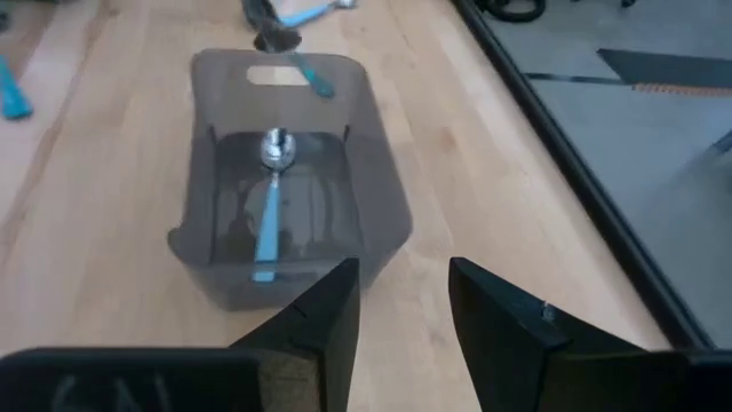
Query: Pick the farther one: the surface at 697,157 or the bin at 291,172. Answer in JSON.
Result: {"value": "surface at 697,157"}
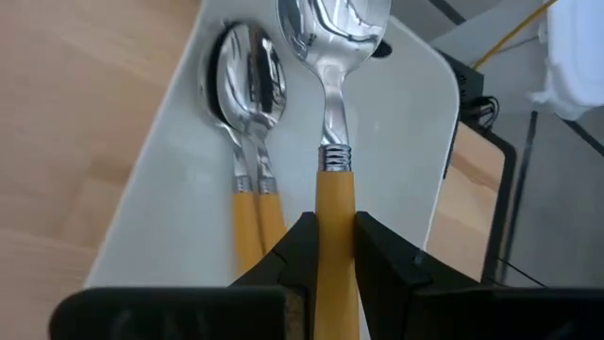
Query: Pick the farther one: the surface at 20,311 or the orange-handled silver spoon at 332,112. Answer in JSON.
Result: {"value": "surface at 20,311"}
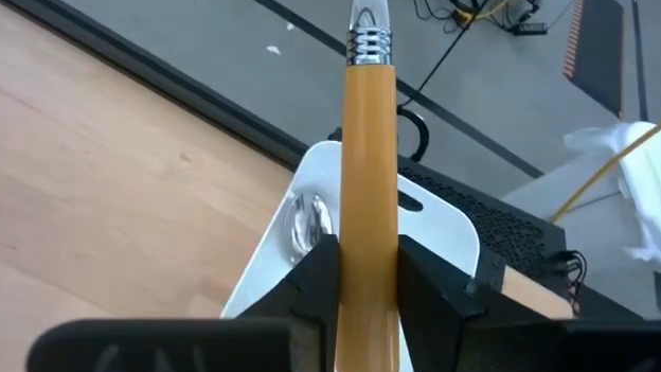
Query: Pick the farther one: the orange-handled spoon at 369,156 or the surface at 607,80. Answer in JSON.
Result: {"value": "surface at 607,80"}
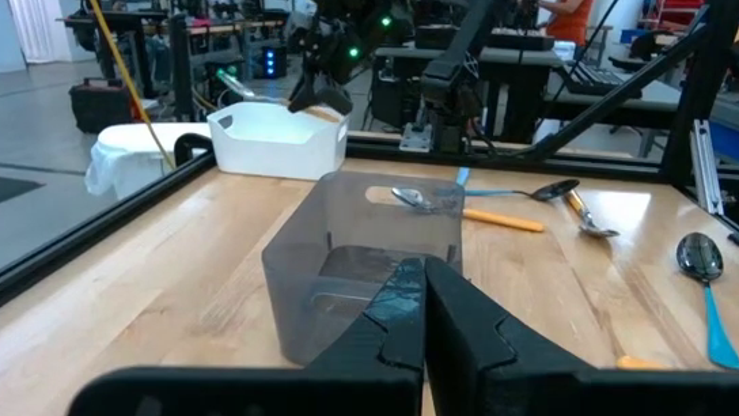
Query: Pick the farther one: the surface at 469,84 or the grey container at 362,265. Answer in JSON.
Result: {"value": "surface at 469,84"}
